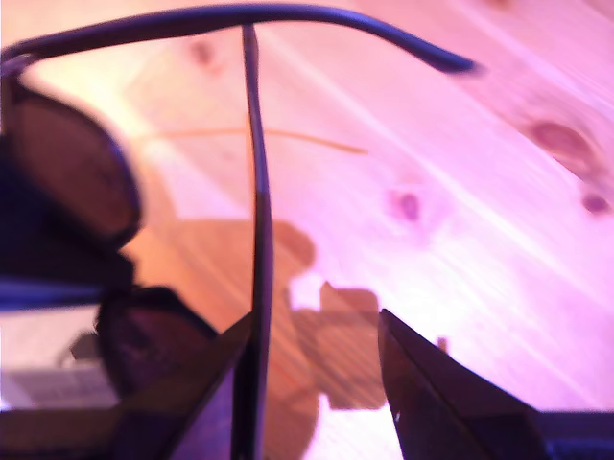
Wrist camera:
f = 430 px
Where along the depth axis is the table @ (460, 240), counting from the camera (centimeters)? Just the number. -> 24
Along the viewing direction, how far away is the point at (119, 414) (centimeters)? Just the number. -> 6
Distance of the point at (64, 402) from camera < 50 cm? (yes/no) -> yes
The point at (253, 326) and the point at (119, 414): distance (centimeters)? Just the number. -> 6
What distance is the point at (52, 148) from the camera at (centimeters)? Just the number. -> 14
Between the point at (253, 326) and the point at (485, 126), what's closest to the camera? -> point at (253, 326)
Answer this for the image: the point at (199, 61) closer to the camera than the point at (55, 133)? (yes/no) -> no
